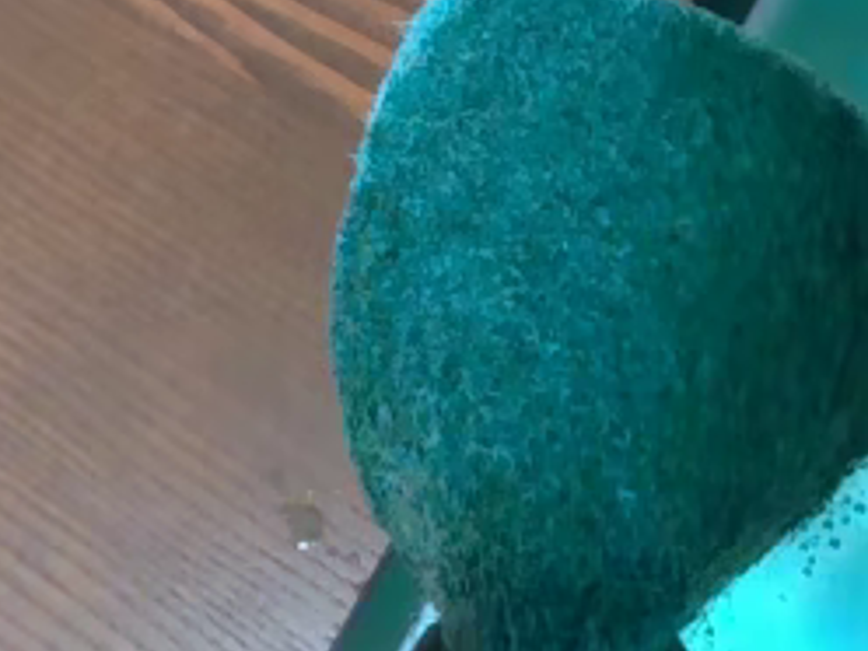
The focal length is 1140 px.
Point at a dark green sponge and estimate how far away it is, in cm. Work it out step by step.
Location: (666, 281)
Opposite edges: (388, 533), (813, 77)
Span in pixels = sqrt((813 - 388)^2 + (533 - 77)^2) = 623 px
Physical span ≈ 4.4 cm
Distance from the camera = focal length * physical span / span in pixels = 1140 * 4.4 / 623 = 8.1 cm
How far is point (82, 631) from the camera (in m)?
0.25
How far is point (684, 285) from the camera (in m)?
0.07
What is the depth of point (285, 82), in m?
0.26
